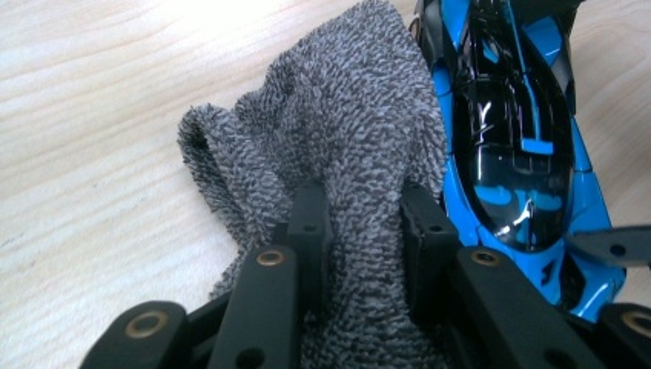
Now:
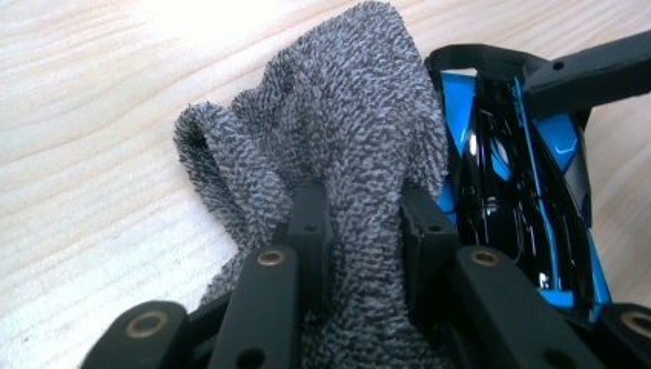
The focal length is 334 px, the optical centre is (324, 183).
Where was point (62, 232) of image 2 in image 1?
[116, 111]
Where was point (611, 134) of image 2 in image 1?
[599, 55]
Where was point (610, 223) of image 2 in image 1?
[596, 127]
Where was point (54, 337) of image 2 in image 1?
[113, 187]
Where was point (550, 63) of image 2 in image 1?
moved
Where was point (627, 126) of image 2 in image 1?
[614, 49]
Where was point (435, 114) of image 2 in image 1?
moved
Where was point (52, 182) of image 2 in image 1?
[108, 74]
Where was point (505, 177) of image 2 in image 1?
[493, 57]
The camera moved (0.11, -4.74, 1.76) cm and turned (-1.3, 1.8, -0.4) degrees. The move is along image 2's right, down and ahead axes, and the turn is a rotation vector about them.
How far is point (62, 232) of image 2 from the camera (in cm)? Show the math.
Match in image 1: (116, 111)
Lens distortion: small
Corrected for the turn = (116, 111) rotated by (1.3, -1.8, 0.4) degrees = (101, 100)
Shift in y = 100 - 232 = -132 px
Pixels from centre = 100 - 183 = -83 px
Depth = (focal length * move down - pixels from centre * move ahead) / shift = (334 * (-4.74) - (-83) * 1.76) / (-132) = (-1583.16 - (-146.08)) / (-132) = -1437.08 / (-132) = 10.9 cm
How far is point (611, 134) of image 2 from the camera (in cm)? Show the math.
Match in image 1: (599, 55)
Lens distortion: small
Corrected for the turn = (599, 55) rotated by (1.3, -1.8, 0.4) degrees = (585, 51)
Shift in y = 51 - 134 = -83 px
Pixels from centre = 51 - 183 = -132 px
Depth = (focal length * move down - pixels from centre * move ahead) / shift = (334 * (-4.74) - (-132) * 1.76) / (-83) = (-1583.16 - (-232.32)) / (-83) = -1350.84 / (-83) = 16.3 cm
